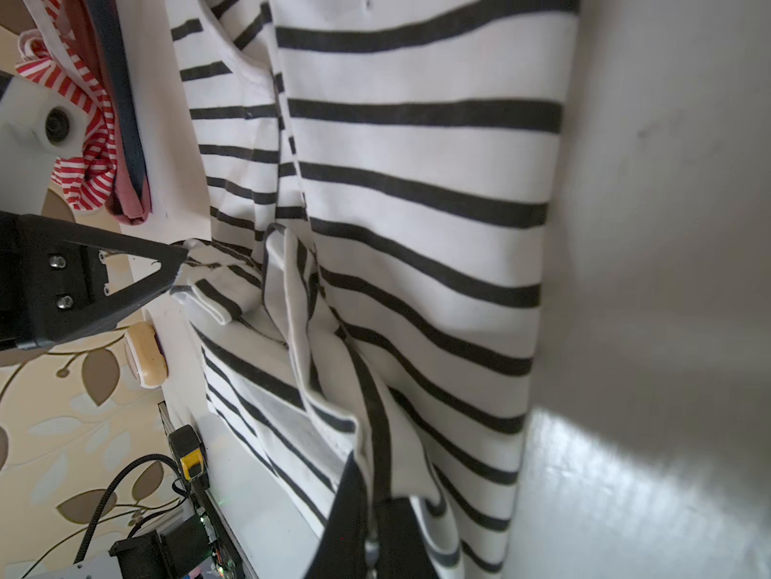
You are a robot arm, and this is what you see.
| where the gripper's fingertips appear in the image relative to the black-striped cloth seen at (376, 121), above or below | below |
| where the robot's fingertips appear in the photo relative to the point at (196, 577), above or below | above |
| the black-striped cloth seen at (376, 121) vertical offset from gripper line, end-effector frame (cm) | 8.6 up |
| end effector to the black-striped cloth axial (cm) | 3.1 |
